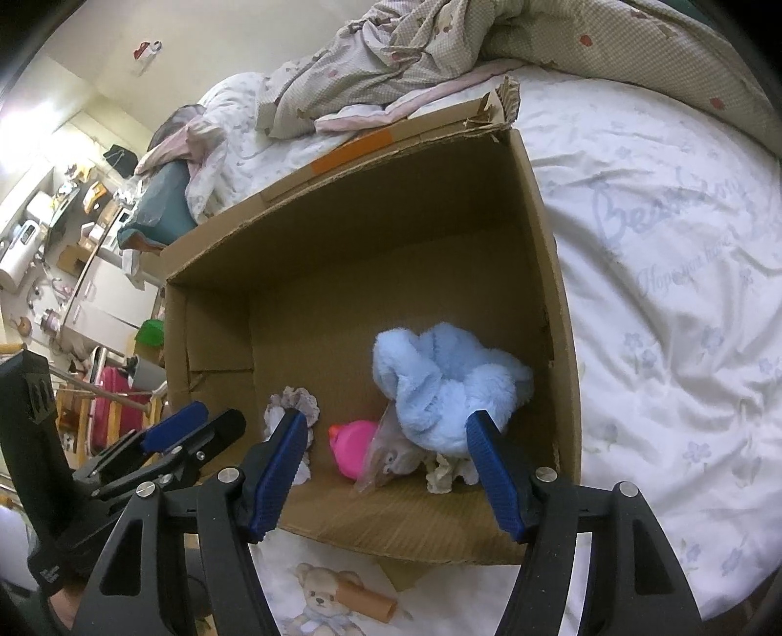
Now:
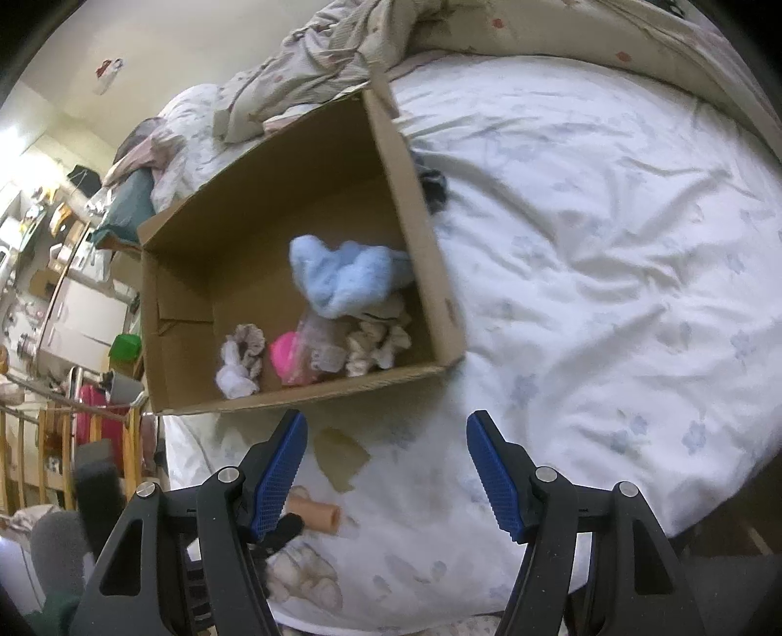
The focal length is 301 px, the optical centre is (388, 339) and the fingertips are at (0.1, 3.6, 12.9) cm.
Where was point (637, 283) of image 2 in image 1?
[732, 412]
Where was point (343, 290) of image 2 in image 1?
[449, 422]
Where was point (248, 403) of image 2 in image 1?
[314, 525]
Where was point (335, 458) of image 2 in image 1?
[399, 564]
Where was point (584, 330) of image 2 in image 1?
[678, 465]
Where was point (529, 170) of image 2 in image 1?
[646, 248]
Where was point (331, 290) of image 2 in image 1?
[432, 419]
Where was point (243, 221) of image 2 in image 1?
[297, 262]
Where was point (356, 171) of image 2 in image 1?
[455, 224]
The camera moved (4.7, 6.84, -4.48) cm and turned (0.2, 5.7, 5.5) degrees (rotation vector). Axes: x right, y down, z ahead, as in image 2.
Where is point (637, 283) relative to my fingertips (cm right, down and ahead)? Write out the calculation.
Match in image 1: (732, 412)
Lens distortion: too large to triangulate
Estimated depth ≈ 16.0 cm
Right of the camera ≈ 18.1 cm
Down from the camera ≈ -4.1 cm
Offset = (right, down, depth) - fingertips = (18.1, -4.1, 16.0) - (0.1, 3.6, 12.9) = (18.0, -7.7, 3.1) cm
Between the fingers? no
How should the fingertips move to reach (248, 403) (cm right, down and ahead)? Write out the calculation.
Match in image 1: (314, 525)
Lens distortion: too large to triangulate
Estimated depth ≈ 18.2 cm
Right of the camera ≈ -9.3 cm
Down from the camera ≈ 4.3 cm
Offset = (right, down, depth) - fingertips = (-9.3, 4.3, 18.2) - (0.1, 3.6, 12.9) = (-9.4, 0.7, 5.3) cm
Between the fingers? no
